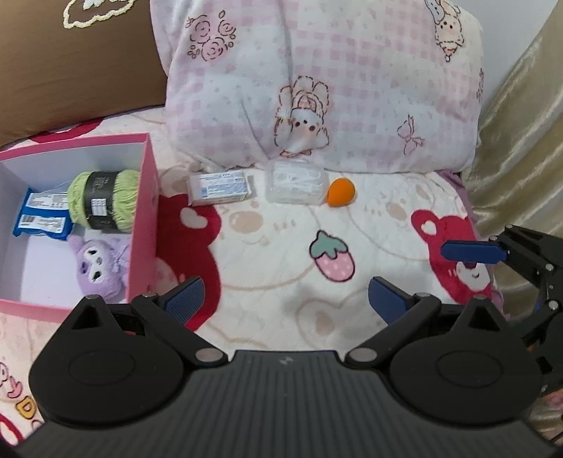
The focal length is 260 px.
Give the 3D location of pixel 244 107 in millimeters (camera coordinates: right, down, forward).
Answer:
(-55, -152, 340)

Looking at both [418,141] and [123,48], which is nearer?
[123,48]

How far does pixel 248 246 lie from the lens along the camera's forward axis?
0.349m

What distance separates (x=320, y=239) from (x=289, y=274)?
73mm

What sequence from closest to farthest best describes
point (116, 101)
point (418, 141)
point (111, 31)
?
point (111, 31) < point (116, 101) < point (418, 141)

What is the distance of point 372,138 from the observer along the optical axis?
0.418 metres

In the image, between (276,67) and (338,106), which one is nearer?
(276,67)

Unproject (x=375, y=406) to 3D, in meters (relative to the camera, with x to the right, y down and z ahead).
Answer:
(0.019, 0.039, 0.042)

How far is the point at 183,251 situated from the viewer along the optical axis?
0.320 m

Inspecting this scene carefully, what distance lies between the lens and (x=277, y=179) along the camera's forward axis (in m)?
0.383

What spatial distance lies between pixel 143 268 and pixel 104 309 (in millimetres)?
177

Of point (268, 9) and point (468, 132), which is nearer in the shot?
point (268, 9)

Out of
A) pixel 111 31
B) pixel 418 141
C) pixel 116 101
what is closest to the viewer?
pixel 111 31

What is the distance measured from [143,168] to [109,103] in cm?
24.3

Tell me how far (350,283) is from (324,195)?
13.9 centimetres

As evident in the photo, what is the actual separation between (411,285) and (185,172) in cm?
39.2

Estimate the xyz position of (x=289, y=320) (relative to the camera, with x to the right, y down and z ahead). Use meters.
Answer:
(0.006, 0.127, 0.307)

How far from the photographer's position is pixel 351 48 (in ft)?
1.097

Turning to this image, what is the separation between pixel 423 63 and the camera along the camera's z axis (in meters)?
0.357

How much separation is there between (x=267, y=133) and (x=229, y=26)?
16.9cm

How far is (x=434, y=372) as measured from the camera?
1.88 inches

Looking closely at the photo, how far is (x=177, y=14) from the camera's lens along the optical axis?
0.861 ft

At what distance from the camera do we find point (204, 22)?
0.269 metres
